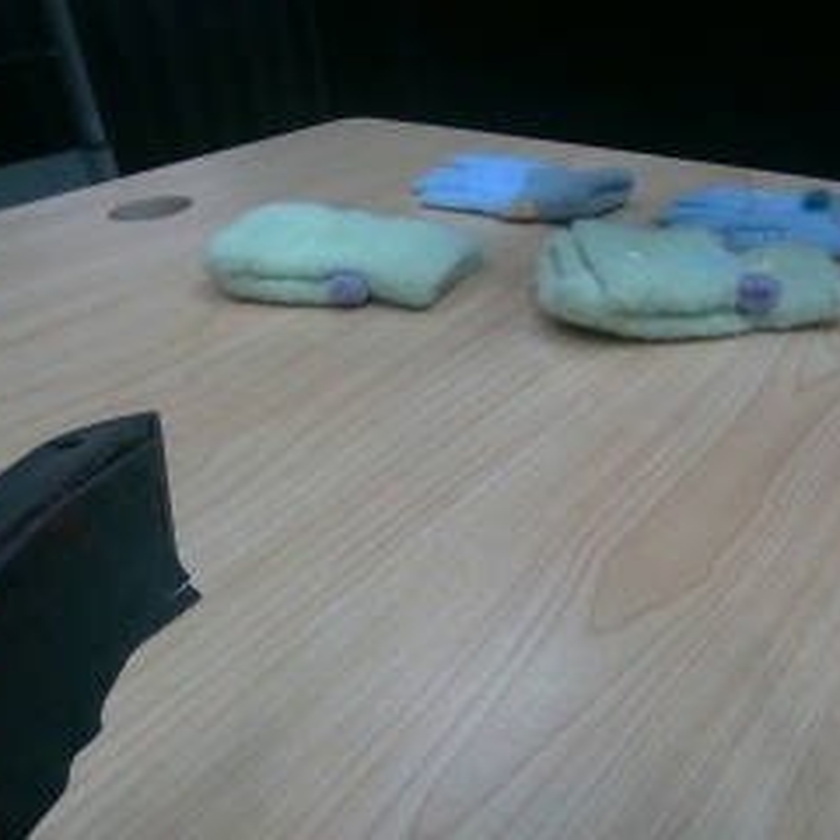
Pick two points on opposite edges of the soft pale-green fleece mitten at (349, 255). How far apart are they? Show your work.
Physical size ≈ 11.9 cm
Opposite edges: (208, 248), (481, 263)
Size in the image = √((481 − 208)² + (263 − 248)²) = 273 px
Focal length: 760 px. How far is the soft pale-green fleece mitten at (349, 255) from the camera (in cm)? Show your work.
Distance = focal length × physical size / size in the image = 760 × 11.9 / 273 = 33.1 cm
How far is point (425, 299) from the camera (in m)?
0.312
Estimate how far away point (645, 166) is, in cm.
48.8
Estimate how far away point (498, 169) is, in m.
0.453
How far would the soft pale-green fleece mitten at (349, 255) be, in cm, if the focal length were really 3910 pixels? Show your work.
Distance = focal length × physical size / size in the image = 3910 × 11.9 / 273 = 170.4 cm
